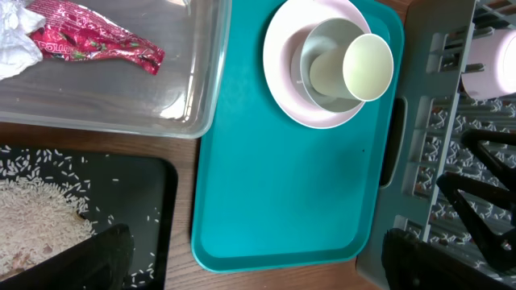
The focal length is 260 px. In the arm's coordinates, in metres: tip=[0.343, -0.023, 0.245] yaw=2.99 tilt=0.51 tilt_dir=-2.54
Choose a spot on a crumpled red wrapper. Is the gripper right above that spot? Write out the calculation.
Crumpled red wrapper: pixel (96, 44)
Spot straight below the gripper: (180, 150)
Offset right in the image ≈ -0.082 m
Offset up in the image ≈ 0.112 m
Image right, in the arm's axes = (cos(yaw), sin(yaw)) = (cos(2.99), sin(2.99)) = (-0.989, 0.151)
Image up, in the arm's axes = (-sin(yaw), cos(yaw)) = (-0.151, -0.989)
Move = offset right × image right + offset up × image up = -0.082 × (-0.989, 0.151) + 0.112 × (-0.151, -0.989) = (0.064, -0.123) m
Target = tip + move = (0.343, -0.023) + (0.064, -0.123) = (0.407, -0.146) m
Length of the move = √(0.064² + (-0.123)²) = 0.139 m
Lined up (within 0.02 m)? 0.139 ≥ 0.02, so no
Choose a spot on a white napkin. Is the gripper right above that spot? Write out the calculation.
White napkin: pixel (16, 44)
Spot straight below the gripper: (180, 150)
Offset right in the image ≈ -0.138 m
Offset up in the image ≈ 0.102 m
Image right, in the arm's axes = (cos(yaw), sin(yaw)) = (cos(2.99), sin(2.99)) = (-0.989, 0.151)
Image up, in the arm's axes = (-sin(yaw), cos(yaw)) = (-0.151, -0.989)
Move = offset right × image right + offset up × image up = -0.138 × (-0.989, 0.151) + 0.102 × (-0.151, -0.989) = (0.121, -0.122) m
Target = tip + move = (0.343, -0.023) + (0.121, -0.122) = (0.464, -0.145) m
Length of the move = √(0.121² + (-0.122)²) = 0.172 m
Lined up (within 0.02 m)? 0.172 ≥ 0.02, so no
